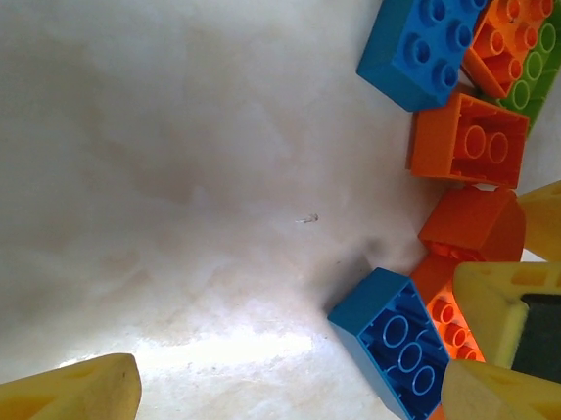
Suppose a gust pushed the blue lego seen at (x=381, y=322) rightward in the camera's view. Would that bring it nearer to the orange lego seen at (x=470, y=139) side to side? yes
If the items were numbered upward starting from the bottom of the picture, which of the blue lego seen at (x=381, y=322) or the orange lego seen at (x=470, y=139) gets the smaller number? the blue lego
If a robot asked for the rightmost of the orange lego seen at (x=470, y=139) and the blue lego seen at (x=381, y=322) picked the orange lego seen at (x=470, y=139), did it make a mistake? no
